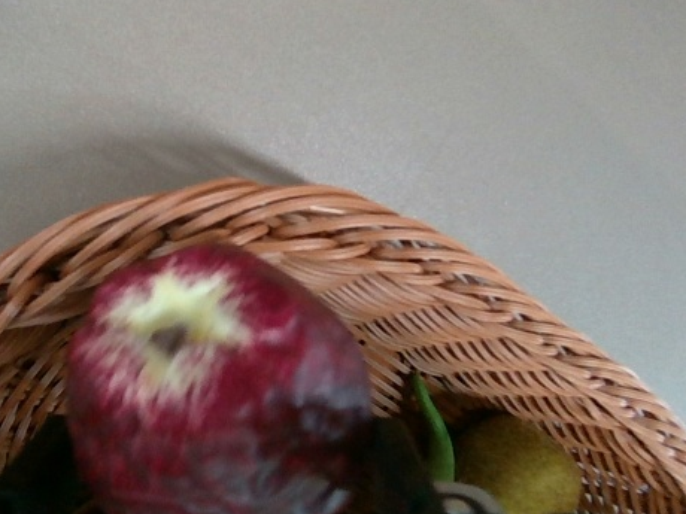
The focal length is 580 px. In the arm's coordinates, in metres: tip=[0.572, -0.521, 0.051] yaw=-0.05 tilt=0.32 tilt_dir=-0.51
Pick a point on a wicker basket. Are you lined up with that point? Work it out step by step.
Wicker basket: at (270, 218)
Spot straight below the gripper: (224, 457)
Offset right in the picture ≈ 0.010 m
Offset up in the picture ≈ 0.071 m
Picture right, in the arm's axes = (cos(yaw), sin(yaw)) = (cos(-0.05), sin(-0.05)) = (0.999, -0.050)
Picture up, in the arm's axes = (-sin(yaw), cos(yaw)) = (0.050, 0.999)
Move = offset right × picture right + offset up × picture up = 0.010 × (0.999, -0.050) + 0.071 × (0.050, 0.999) = (0.014, 0.070) m
New position = tip + move = (0.572, -0.521) + (0.014, 0.070) = (0.586, -0.451) m
Distance to move = √(0.014² + 0.070²) = 0.071 m
Lined up (within 0.02 m)? 0.071 ≥ 0.02, so no
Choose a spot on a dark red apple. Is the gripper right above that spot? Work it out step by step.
Dark red apple: at (214, 397)
Spot straight below the gripper: (224, 457)
Offset right in the picture ≈ -0.009 m
Offset up in the picture ≈ 0.041 m
Picture right, in the arm's axes = (cos(yaw), sin(yaw)) = (cos(-0.05), sin(-0.05)) = (0.999, -0.050)
Picture up, in the arm's axes = (-sin(yaw), cos(yaw)) = (0.050, 0.999)
Move = offset right × picture right + offset up × picture up = -0.009 × (0.999, -0.050) + 0.041 × (0.050, 0.999) = (-0.007, 0.041) m
New position = tip + move = (0.572, -0.521) + (-0.007, 0.041) = (0.565, -0.480) m
Distance to move = √((-0.007)² + 0.041²) = 0.042 m
Lined up (within 0.02 m)? 0.042 ≥ 0.02, so no
